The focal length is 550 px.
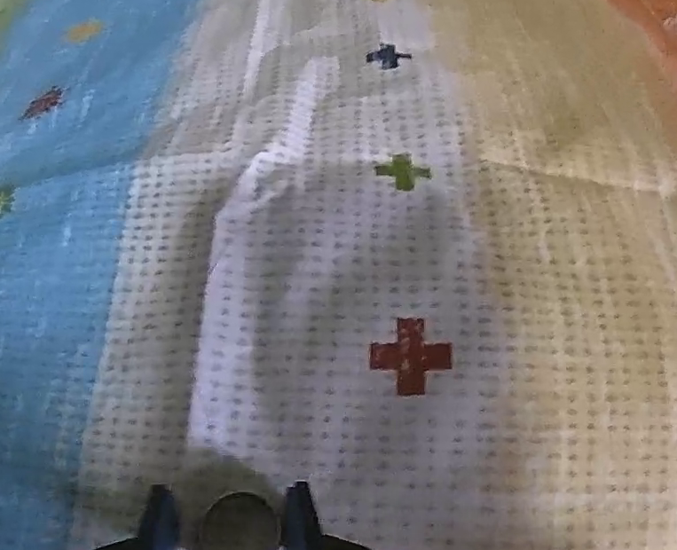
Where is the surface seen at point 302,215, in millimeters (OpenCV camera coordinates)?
(-10, -17, 156)

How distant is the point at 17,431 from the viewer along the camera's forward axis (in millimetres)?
126

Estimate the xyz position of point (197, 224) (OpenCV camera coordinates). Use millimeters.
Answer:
(-41, -15, 157)

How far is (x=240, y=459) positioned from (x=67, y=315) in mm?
69

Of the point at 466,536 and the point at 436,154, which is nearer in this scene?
the point at 466,536

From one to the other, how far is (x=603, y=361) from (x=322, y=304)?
7.6cm

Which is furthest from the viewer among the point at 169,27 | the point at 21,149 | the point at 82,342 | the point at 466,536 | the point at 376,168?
the point at 169,27

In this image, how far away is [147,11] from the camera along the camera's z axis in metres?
0.230

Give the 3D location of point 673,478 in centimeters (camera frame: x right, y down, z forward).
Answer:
(8.9, 4.6, 11.5)

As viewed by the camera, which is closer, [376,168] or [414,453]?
[414,453]

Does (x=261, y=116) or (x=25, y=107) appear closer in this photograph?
(x=261, y=116)

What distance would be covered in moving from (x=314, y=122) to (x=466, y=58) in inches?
2.72

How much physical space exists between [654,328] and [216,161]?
14.0 cm

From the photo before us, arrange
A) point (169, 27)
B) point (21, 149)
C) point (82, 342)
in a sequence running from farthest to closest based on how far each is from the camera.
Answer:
1. point (169, 27)
2. point (21, 149)
3. point (82, 342)

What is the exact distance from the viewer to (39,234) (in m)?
0.161

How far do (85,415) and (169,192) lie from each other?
7.4 cm

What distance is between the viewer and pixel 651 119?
18.1 cm

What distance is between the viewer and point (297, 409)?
0.416 feet

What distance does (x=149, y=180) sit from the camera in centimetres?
16.8

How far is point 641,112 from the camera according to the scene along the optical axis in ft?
0.599

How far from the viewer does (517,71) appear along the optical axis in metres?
0.191

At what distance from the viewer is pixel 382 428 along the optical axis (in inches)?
4.86

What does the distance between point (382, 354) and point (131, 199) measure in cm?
9.3
